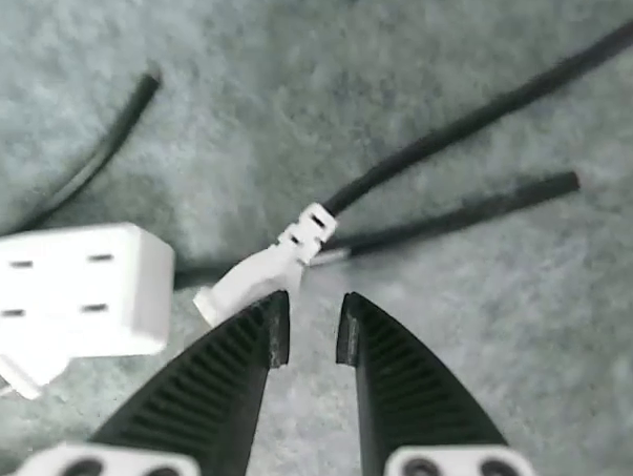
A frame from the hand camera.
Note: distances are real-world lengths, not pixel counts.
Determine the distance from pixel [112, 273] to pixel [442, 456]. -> ~82 mm
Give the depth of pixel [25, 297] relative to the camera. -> ~116 mm
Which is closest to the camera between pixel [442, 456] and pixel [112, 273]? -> pixel [442, 456]
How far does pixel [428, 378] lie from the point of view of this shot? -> ~94 mm
